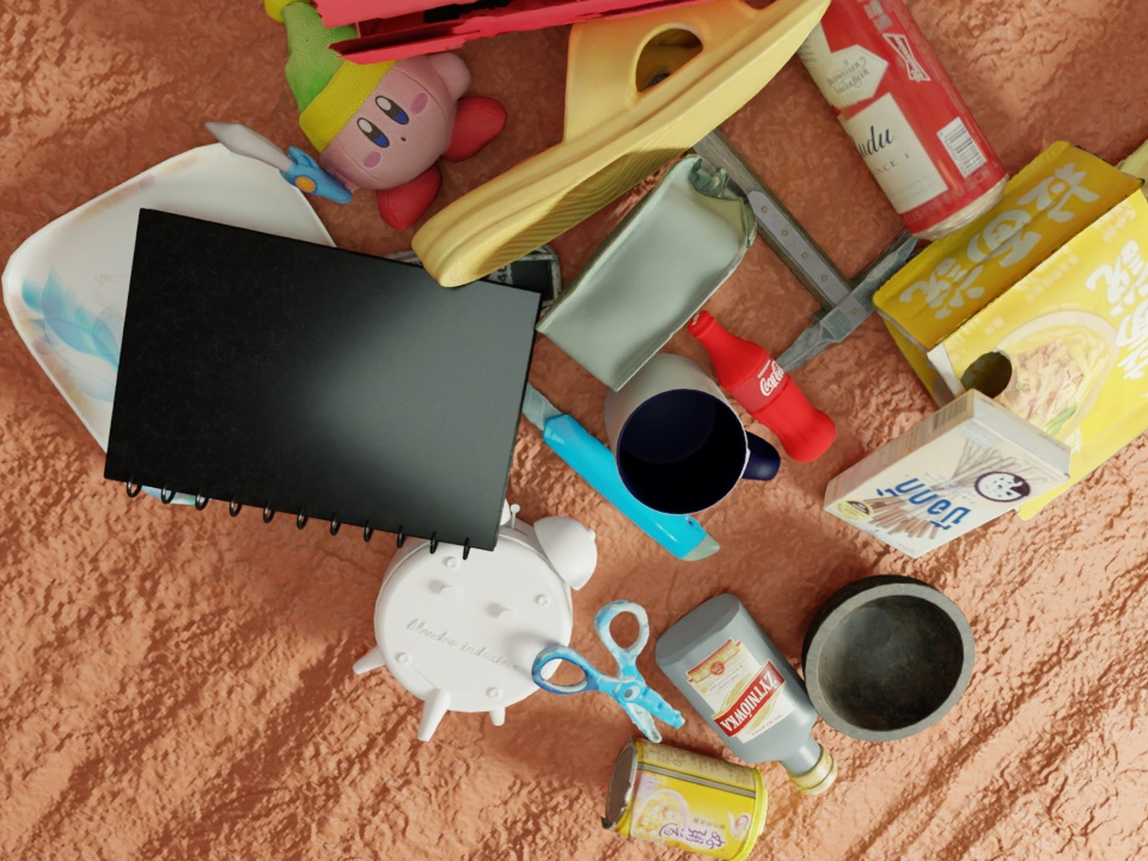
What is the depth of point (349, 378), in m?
0.64
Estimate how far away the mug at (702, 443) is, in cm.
69.1
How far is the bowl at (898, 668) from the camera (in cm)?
77.8
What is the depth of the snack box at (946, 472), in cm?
71.5
